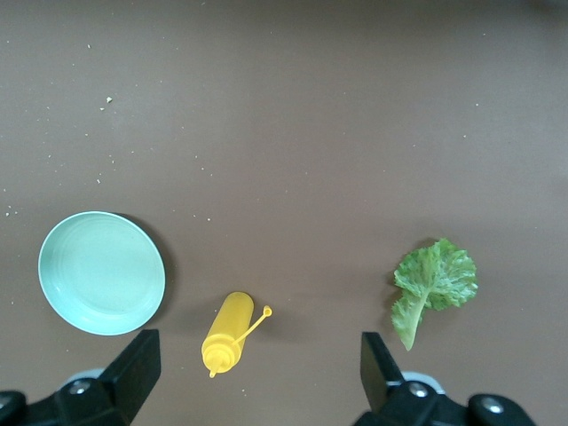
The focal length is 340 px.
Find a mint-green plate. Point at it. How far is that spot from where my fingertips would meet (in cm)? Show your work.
Where the fingertips would meet: pixel (263, 339), depth ~ 16.4 cm
Mint-green plate: pixel (99, 265), depth ~ 54.3 cm
Ahead = object depth - fingertip depth = 54.3 - 16.4 = 37.9 cm
Right of the fingertips ~ -28.6 cm
Down from the fingertips ~ 2.2 cm
Straight-line distance = sqrt(ahead**2 + right**2 + down**2) = sqrt(37.9**2 + (-28.6)**2 + 2.2**2) = 47.5 cm
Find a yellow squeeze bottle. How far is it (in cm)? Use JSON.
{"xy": [222, 348], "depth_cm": 39.9}
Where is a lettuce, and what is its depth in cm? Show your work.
Pixel: (435, 275)
Opposite edges: (392, 316), (467, 253)
Size in the image = sqrt((467 - 392)**2 + (316 - 253)**2) = 98 px
Real size ~ 14.6 cm
Depth = focal length * real size / size in the image = 340 * 14.6 / 98 = 50.7 cm
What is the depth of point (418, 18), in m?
0.468
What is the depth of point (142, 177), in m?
0.521
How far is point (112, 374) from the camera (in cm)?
11.4
